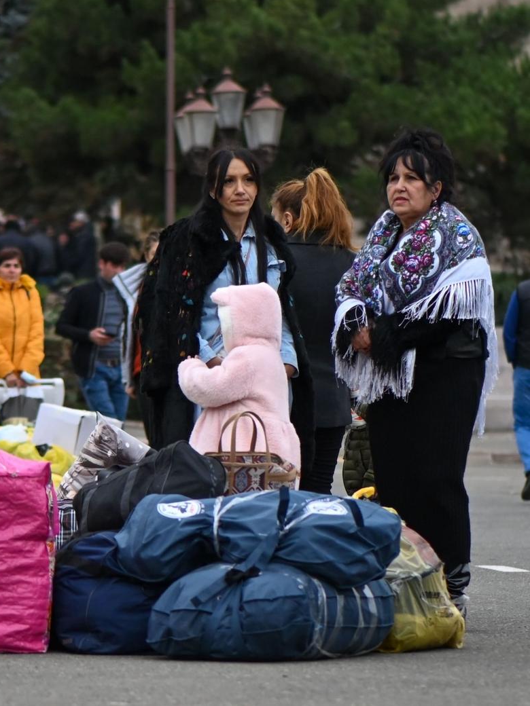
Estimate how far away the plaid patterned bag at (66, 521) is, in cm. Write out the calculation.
Opposite edges: (63, 499), (60, 550)
Actual size ~ 19.9 cm
Size in the image = sqrt((63 - 60)**2 + (550 - 499)**2) = 51 px
Focal length ~ 3560 px
Distance = focal length * actual size / size in the image = 3560 * 19.9 / 51 = 1389.1 cm
